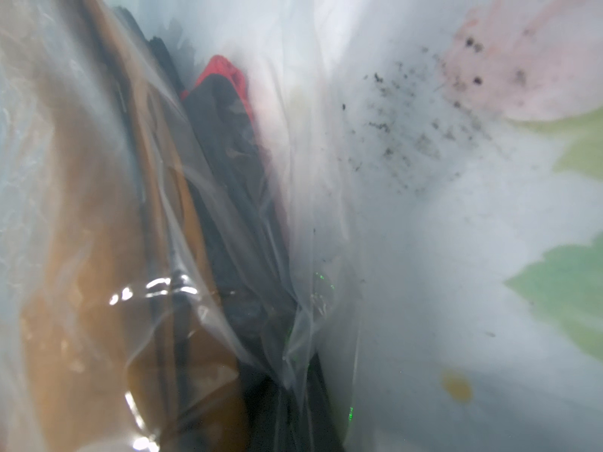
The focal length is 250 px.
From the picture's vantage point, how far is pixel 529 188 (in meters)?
0.071

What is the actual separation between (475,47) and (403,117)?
0.96 inches

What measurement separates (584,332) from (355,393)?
0.068 m

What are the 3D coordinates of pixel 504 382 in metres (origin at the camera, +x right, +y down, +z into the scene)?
(0.056, 0.041, 0.072)

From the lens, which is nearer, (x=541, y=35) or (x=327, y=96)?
(x=541, y=35)

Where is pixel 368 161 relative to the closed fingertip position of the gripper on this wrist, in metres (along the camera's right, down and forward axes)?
(0.029, -0.076, 0.003)

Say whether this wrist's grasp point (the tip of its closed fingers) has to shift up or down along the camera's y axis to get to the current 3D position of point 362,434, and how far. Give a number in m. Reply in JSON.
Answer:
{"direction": "down", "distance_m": 0.020}

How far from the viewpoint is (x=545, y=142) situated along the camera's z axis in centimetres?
7.0

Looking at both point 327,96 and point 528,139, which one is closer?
point 528,139

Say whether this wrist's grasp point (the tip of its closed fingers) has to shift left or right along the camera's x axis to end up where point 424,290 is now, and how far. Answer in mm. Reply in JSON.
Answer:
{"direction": "right", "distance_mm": 45}

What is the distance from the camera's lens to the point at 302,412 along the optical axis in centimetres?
8.0

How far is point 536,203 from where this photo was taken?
0.231 ft

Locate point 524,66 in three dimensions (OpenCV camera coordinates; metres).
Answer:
(0.059, -0.040, 0.072)

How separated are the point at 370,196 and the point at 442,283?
0.035 metres

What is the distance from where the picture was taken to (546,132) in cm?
7.0

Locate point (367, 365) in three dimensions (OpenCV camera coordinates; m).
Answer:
(0.024, 0.049, 0.095)

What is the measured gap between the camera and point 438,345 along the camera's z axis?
8.2 centimetres

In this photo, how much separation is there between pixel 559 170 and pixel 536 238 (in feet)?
0.054

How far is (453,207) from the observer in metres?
0.081

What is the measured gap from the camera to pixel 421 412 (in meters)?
0.084

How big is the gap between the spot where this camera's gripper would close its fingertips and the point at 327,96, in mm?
105

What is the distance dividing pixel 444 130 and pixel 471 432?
0.085 meters

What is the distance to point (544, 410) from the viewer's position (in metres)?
0.068

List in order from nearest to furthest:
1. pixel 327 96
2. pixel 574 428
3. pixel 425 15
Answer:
pixel 574 428
pixel 425 15
pixel 327 96

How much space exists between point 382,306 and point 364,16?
0.328 ft

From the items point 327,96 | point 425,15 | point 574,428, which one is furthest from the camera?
point 327,96

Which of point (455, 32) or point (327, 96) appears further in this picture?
point (327, 96)
